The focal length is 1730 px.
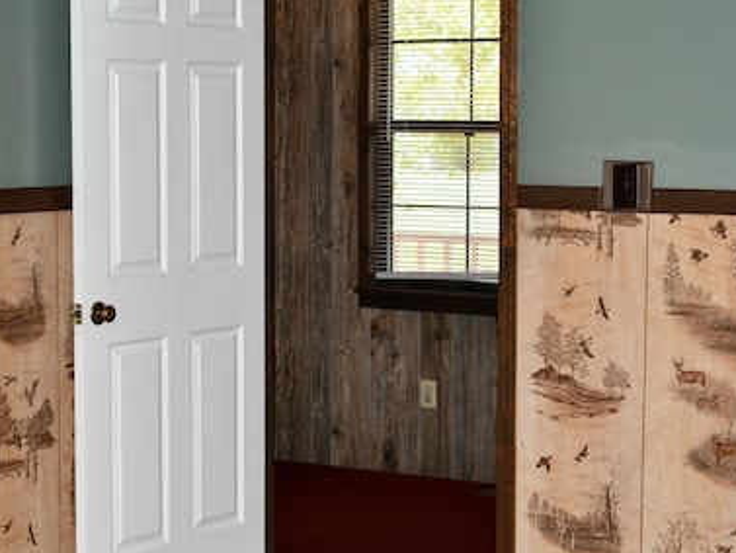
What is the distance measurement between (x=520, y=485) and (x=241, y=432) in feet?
2.89

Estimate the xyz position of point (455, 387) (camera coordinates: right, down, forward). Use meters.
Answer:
(0.36, 0.46, 7.13)

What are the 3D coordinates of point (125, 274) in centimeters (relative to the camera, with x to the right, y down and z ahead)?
(-69, -1, 488)

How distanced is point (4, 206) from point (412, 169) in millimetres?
2827

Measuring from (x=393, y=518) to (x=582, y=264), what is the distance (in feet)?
6.10

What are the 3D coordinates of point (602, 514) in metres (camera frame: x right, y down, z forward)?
(0.67, 0.68, 5.00)

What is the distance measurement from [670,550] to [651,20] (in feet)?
4.86

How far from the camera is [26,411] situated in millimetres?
4766

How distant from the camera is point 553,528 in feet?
16.7

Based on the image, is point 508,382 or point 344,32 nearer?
point 508,382

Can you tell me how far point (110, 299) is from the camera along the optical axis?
4.83m

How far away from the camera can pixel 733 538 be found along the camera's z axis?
15.8ft

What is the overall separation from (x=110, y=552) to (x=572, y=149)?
1745 mm

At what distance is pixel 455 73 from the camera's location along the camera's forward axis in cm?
706

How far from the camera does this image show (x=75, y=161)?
4702 mm

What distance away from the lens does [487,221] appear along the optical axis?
7.05 m

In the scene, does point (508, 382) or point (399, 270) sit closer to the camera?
point (508, 382)

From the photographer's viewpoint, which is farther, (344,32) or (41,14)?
(344,32)

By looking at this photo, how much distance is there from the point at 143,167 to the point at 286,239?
8.66 feet

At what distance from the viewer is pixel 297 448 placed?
755cm

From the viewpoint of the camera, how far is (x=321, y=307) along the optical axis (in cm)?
744
